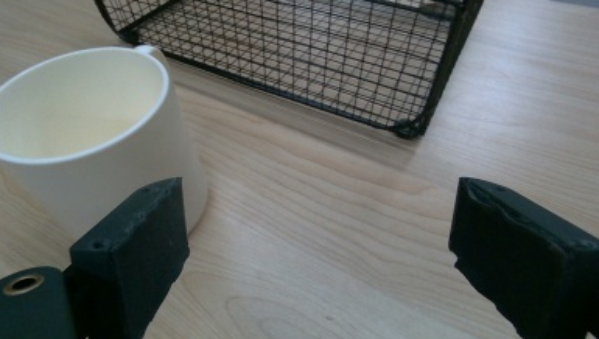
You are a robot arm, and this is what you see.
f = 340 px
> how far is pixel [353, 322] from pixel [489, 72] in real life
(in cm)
26.1
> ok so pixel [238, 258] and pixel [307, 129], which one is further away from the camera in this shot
pixel [307, 129]
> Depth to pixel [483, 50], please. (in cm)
33.5
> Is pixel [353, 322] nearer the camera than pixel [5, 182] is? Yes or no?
Yes
